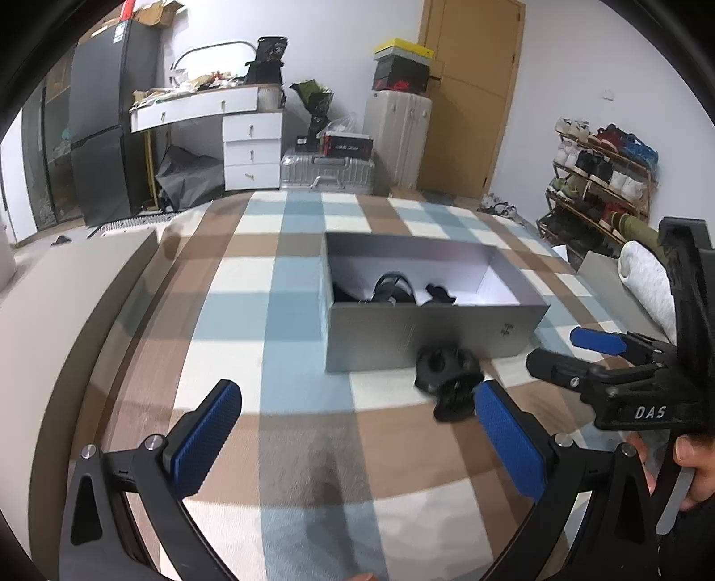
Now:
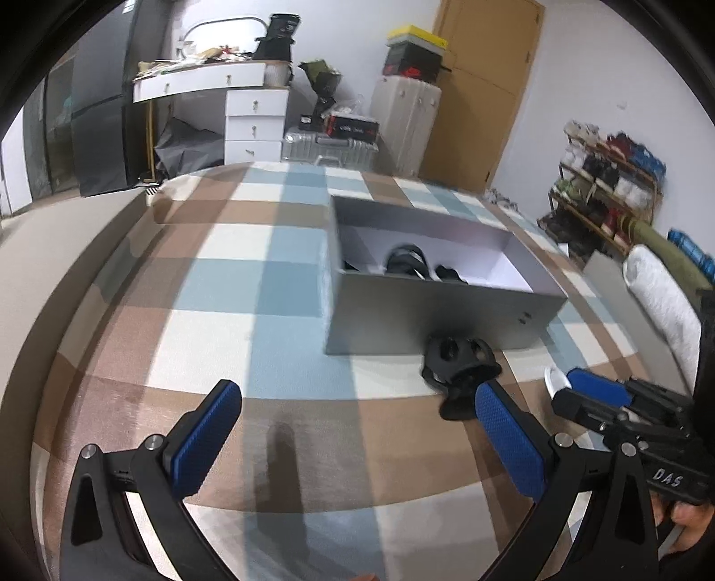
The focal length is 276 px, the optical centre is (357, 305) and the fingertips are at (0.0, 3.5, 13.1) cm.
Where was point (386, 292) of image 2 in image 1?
[374, 318]
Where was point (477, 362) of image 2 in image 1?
[463, 372]
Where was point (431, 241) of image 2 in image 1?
[420, 263]
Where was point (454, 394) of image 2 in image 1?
[444, 401]
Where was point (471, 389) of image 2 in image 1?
[459, 395]
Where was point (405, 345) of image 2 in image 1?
[397, 361]
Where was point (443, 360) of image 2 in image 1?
[431, 372]
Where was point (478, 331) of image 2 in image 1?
[465, 343]
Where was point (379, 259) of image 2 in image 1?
[372, 284]
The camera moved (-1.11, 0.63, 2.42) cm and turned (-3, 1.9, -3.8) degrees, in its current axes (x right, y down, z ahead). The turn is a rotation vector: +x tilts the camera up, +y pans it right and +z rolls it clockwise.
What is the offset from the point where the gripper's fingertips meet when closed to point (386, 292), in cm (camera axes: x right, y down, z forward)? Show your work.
Match in image 1: (374, 318)
Lens distortion: small
With the camera's turn undone = (374, 318) rotated by (3, -1.9, 3.8) degrees = (364, 304)
Disparity in x = 364 − 386 = -22 px
Pixels from centre = 364 − 357 = 7 px
Depth = (focal length × move right − pixels from centre × move ahead) ÷ disparity = (276 × (-1.11) − 7 × 2.42) ÷ (-22) = (-306.36 − 16.94) ÷ (-22) = -323.3 ÷ (-22) = 14.7 cm
Right of the camera = (x − centre x) × depth ÷ focal length = (386 − 357) × 14.7 ÷ 276 = 1.5 cm
Down from the camera = (y − centre y) × depth ÷ focal length = (292 − 305) × 14.7 ÷ 276 = -0.7 cm
Offset = (right, down, depth) − fingertips = (1.5, -0.7, 14.7) − (0.0, 3.5, 13.1) = (1.5, -4.2, 1.6) cm
If I closed now, would that point be between the fingertips? no
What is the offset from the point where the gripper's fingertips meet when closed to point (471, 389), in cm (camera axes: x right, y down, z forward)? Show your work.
Match in image 1: (459, 395)
Lens distortion: too large to triangulate
Depth ≈ 14.4 cm
Right of the camera ≈ 6.6 cm
Down from the camera ≈ 4.8 cm
Offset = (right, down, depth) − fingertips = (6.6, 4.8, 14.4) − (0.0, 3.5, 13.1) = (6.6, 1.3, 1.3) cm
If I closed now, would that point be between the fingertips? no
